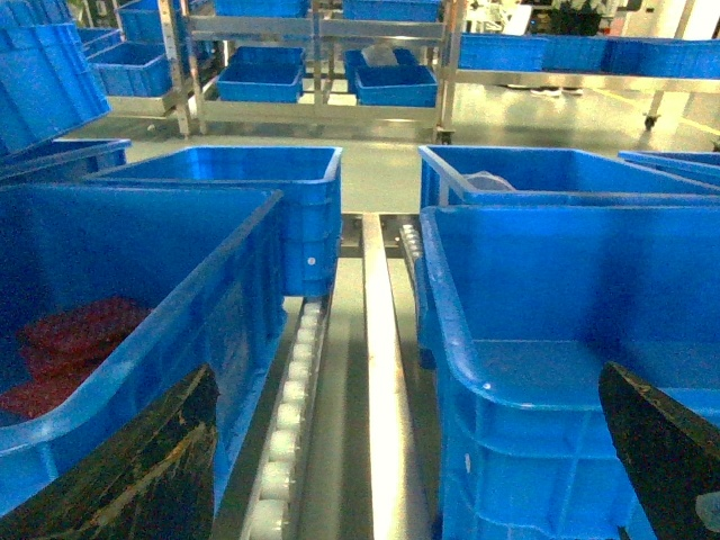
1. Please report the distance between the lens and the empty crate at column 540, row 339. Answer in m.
0.533 m
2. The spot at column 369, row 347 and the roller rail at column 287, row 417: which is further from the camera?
The spot at column 369, row 347
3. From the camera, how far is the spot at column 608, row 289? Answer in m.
0.508 m
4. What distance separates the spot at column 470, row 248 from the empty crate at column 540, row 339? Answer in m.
0.145 m
